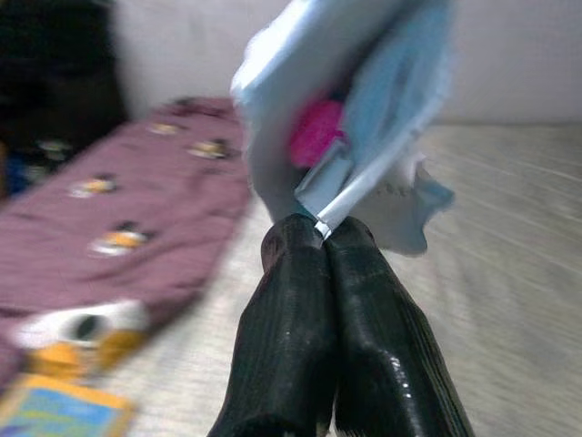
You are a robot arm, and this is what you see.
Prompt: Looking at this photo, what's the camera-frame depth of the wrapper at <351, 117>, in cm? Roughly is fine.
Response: About 10cm from the camera.

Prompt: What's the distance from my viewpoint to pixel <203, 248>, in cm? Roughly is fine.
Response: Looks like 78cm.

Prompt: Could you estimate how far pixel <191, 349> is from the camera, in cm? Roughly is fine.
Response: 58cm from the camera.

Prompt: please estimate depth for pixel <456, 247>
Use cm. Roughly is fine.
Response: 74cm or so.

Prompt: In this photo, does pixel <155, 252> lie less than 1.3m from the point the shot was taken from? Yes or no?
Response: yes

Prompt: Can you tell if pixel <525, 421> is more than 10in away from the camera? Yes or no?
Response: yes

